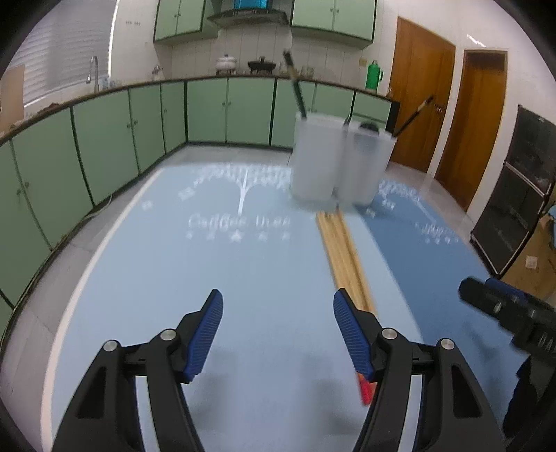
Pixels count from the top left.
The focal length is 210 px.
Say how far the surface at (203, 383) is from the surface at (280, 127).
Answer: 212 cm
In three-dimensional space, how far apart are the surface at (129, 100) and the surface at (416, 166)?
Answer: 326 cm
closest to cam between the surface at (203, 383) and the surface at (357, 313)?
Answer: The surface at (357, 313)
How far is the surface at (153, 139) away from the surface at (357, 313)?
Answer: 195 cm
